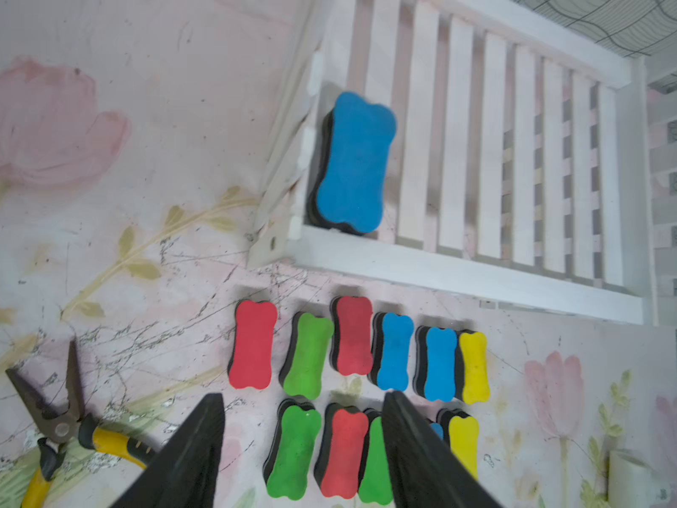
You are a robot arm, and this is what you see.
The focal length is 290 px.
- Which way to the yellow-handled pliers from the tool tip, left or right?
- left
- How far do I shift left or right to line up with the blue eraser seen at (347, 202)? No need to be exact. Spell it out.
- right by one inch
- In the approach direction, what's the distance between the fingertips and the yellow-handled pliers? No need to be exact. Spell it out.
- three inches
- right of the claw: the red eraser seen at (256, 316)? Yes or no?
- no
- How far forward along the gripper's pointing direction does the green eraser seen at (313, 330) sit relative to the gripper's fingertips? No need to be exact. Spell it out.
- six inches
